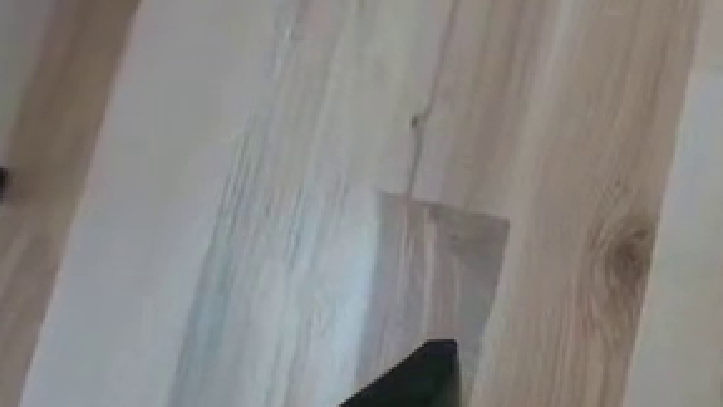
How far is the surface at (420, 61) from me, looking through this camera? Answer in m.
0.256 m.

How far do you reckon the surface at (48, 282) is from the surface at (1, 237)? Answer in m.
0.021 m.

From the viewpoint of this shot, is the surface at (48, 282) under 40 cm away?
Yes.

